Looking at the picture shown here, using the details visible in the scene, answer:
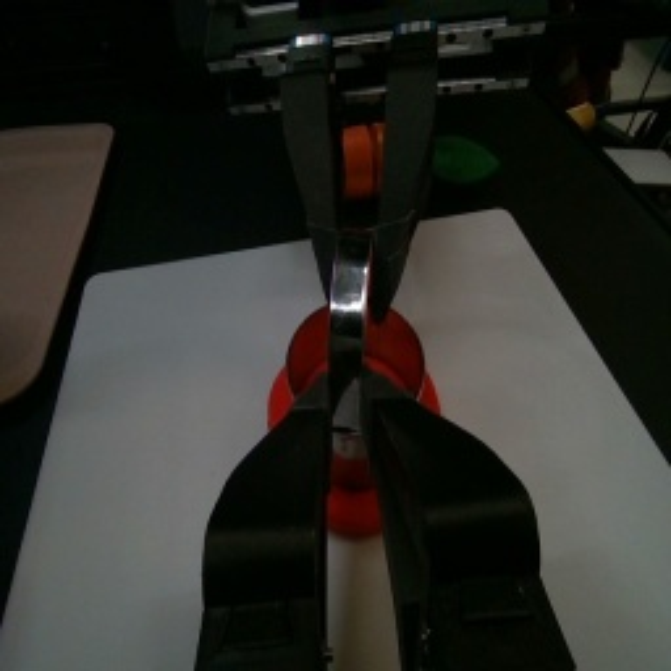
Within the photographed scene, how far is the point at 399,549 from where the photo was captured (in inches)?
4.32

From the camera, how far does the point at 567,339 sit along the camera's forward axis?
0.202 m

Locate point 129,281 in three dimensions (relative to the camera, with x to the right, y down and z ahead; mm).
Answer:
(-110, -24, 214)

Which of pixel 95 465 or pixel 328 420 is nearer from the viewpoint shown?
pixel 328 420

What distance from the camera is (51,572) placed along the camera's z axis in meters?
0.142

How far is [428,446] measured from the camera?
0.096m

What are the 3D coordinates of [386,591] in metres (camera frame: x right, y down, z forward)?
(0.017, 0.065, 0.141)

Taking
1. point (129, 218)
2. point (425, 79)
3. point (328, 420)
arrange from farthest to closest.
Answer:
point (129, 218)
point (425, 79)
point (328, 420)

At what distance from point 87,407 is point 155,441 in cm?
3.5

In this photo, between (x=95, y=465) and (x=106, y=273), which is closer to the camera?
(x=95, y=465)

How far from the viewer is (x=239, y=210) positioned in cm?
24.8

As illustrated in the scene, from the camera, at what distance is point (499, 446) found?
17.0cm

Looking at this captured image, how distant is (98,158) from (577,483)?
309 millimetres

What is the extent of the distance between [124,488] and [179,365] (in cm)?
4.7

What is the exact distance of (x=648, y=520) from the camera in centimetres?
15.6

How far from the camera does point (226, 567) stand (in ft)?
0.229

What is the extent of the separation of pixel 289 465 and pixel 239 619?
0.027m

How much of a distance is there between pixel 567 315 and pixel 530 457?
73mm

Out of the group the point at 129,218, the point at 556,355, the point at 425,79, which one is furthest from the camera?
the point at 129,218

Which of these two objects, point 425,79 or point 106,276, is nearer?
point 425,79

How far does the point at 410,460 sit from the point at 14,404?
0.590 feet

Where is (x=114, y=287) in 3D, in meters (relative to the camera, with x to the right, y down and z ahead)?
(-0.117, -0.021, 0.212)

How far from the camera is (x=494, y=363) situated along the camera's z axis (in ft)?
0.631
